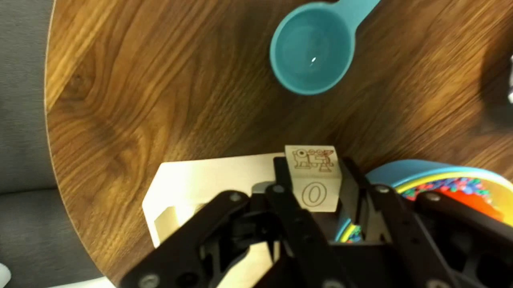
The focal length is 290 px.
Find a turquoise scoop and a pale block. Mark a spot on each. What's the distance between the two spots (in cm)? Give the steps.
Turquoise scoop: at (312, 42), depth ≈ 22.8 cm
Pale block: at (312, 160), depth ≈ 16.6 cm
Offset across the image ≈ 8.9 cm
Depth offset = 22.8 − 16.6 = 6.2 cm
Straight-line distance = √(offset across the image² + depth offset²) = √(8.9² + 6.2²) = 10.8 cm
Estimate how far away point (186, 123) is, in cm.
26.9
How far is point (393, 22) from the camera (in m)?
0.239
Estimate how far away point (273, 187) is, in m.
0.128
